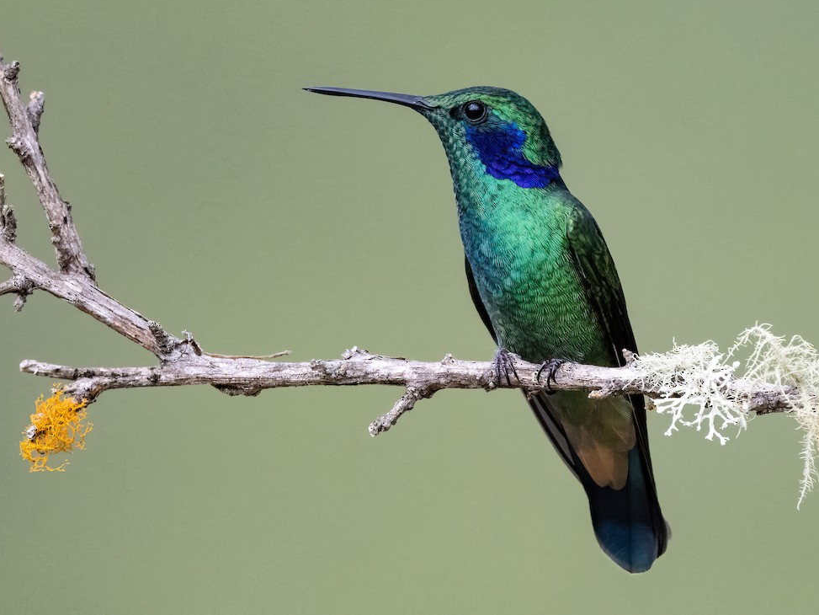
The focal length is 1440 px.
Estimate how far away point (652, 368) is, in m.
0.21
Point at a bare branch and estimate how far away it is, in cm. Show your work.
Position in the image: (384, 371)
Edges: (20, 366), (796, 390)
Apparent size = √((796 − 20)² + (390 − 366)²) = 776 px
Real size ≈ 11.3 cm
Distance = focal length × real size / apparent size = 1440 × 11.3 / 776 = 21.0 cm
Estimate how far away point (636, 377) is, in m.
0.21
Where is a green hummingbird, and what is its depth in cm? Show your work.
Position in the image: (548, 296)
Edges: (463, 91), (649, 568)
Apparent size = √((649 − 463)² + (568 − 91)²) = 512 px
Real size ≈ 8.6 cm
Distance = focal length × real size / apparent size = 1440 × 8.6 / 512 = 24.2 cm
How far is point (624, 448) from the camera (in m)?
0.26
